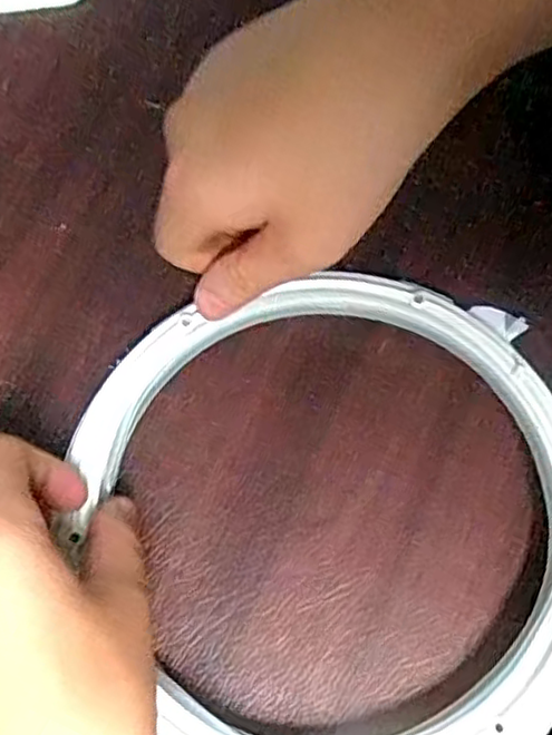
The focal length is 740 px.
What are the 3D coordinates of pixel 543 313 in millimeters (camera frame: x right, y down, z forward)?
(161, -32, 449)

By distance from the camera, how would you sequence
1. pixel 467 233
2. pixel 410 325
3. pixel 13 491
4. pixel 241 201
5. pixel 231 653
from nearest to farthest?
pixel 13 491, pixel 241 201, pixel 231 653, pixel 410 325, pixel 467 233

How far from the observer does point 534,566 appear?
10.58 inches

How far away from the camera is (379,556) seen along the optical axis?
0.27 meters

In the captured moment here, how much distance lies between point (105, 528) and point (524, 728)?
15.9 cm

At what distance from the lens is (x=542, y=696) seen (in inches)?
9.86

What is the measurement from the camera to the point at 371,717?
25.2 centimetres

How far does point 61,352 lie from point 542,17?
205 mm

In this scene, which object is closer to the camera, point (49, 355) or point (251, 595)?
point (251, 595)

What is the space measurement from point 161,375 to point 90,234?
7.6 cm

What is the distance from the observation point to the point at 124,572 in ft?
0.71

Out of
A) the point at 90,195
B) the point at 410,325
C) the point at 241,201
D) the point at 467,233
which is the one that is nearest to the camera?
the point at 241,201

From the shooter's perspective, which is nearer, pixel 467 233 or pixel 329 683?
pixel 329 683

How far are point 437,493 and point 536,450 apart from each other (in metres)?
0.04

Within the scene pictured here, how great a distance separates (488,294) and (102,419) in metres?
0.27

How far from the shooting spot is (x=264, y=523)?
0.28 metres

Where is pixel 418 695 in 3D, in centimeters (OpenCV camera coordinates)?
(5.1, 11.7, 25.4)

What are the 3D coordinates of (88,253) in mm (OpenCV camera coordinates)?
(-78, -47, 314)

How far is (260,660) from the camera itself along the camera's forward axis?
0.26 meters

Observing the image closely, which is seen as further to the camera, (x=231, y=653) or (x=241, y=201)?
(x=231, y=653)

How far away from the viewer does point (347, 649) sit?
259 mm

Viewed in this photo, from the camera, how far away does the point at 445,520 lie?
27.7cm

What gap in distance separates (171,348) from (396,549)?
0.377ft
